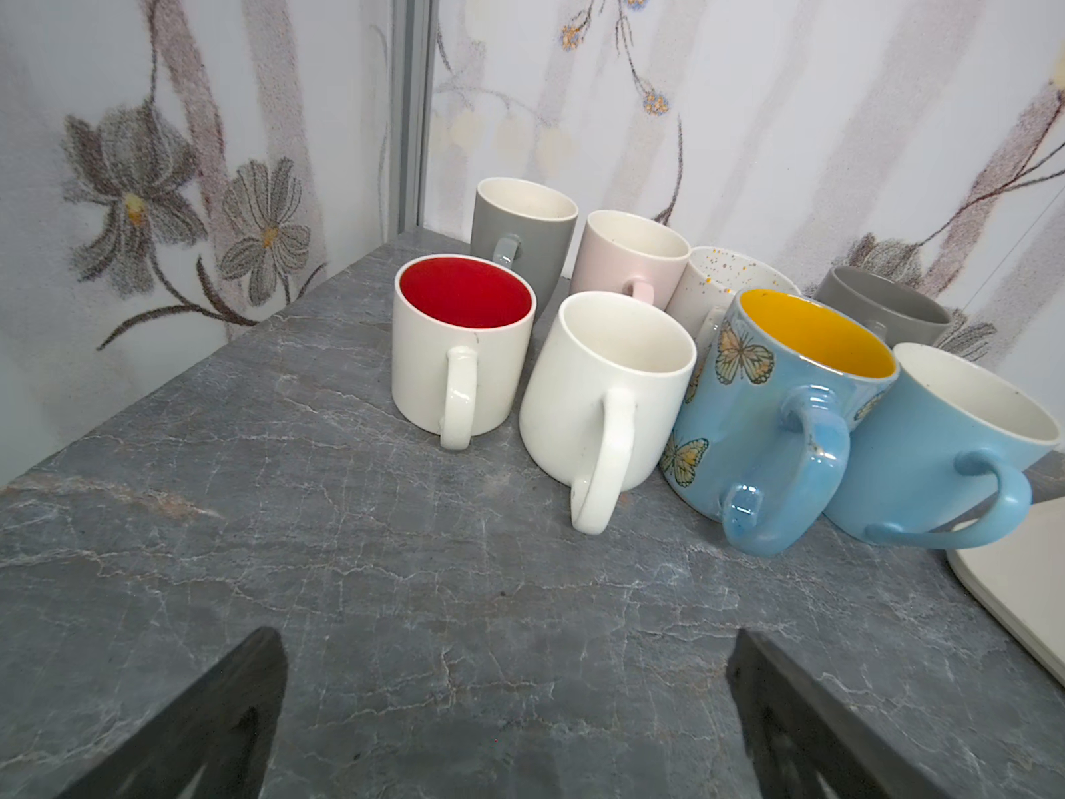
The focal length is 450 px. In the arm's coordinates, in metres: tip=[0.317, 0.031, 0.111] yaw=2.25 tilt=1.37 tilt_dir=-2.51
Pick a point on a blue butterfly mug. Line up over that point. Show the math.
Blue butterfly mug: pixel (749, 415)
Where the gripper would land: (447, 783)
Offset right in the picture ≈ 0.134 m
Offset up in the picture ≈ 0.131 m
Picture right, in the arm's axes = (cos(yaw), sin(yaw)) = (cos(2.25), sin(2.25)) = (-0.628, 0.778)
Picture up, in the arm's axes = (-sin(yaw), cos(yaw)) = (-0.778, -0.628)
Move = offset right × picture right + offset up × picture up = 0.134 × (-0.628, 0.778) + 0.131 × (-0.778, -0.628) = (-0.186, 0.022) m
Target = tip + move = (0.317, 0.031) + (-0.186, 0.022) = (0.131, 0.053) m
Distance to move = √((-0.186)² + 0.022²) = 0.187 m
Lined up already (within 0.02 m)? 0.187 ≥ 0.02, so no
